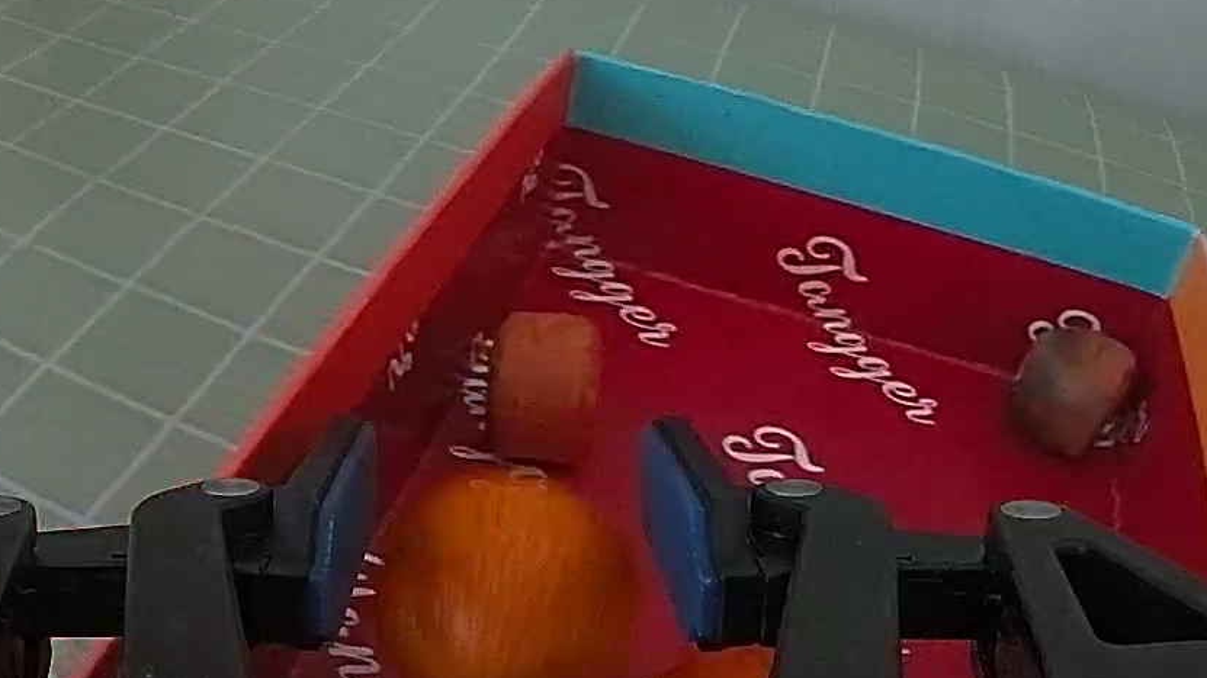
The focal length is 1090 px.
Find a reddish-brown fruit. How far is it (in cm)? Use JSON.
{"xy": [549, 353], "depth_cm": 21.5}
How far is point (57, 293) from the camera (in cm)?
25.6
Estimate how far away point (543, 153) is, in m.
0.262
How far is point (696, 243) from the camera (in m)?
0.276
